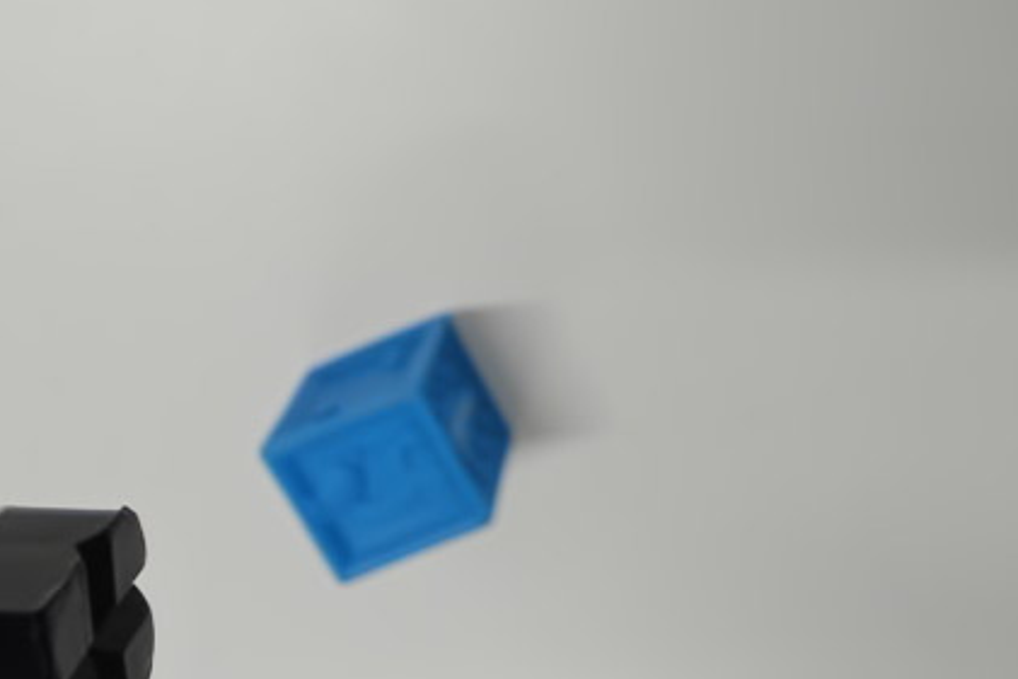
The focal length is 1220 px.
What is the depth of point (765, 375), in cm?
41.9
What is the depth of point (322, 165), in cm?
39.6
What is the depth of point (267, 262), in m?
0.408
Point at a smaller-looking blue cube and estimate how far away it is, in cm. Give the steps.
Position in the image: (388, 445)
Edge pixels: (290, 501), (491, 400)
Span in pixels = sqrt((491 - 290)^2 + (501 - 400)^2) = 225 px
Physical span: about 7.1 cm
Distance = focal length * physical span / span in pixels = 1220 * 7.1 / 225 = 38.5 cm
